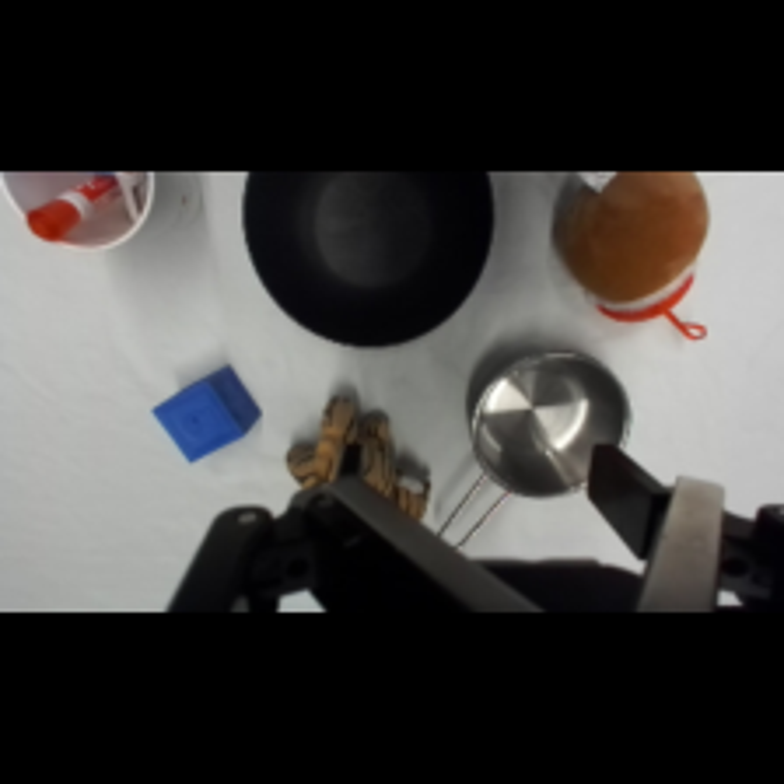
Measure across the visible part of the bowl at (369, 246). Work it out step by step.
Actual size ≈ 17.1 cm
Edges: (253, 259), (484, 259)
Size in pixels = 484 - 253 = 231 px
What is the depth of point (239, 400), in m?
0.377
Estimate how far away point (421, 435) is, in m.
0.414
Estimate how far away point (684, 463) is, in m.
0.428
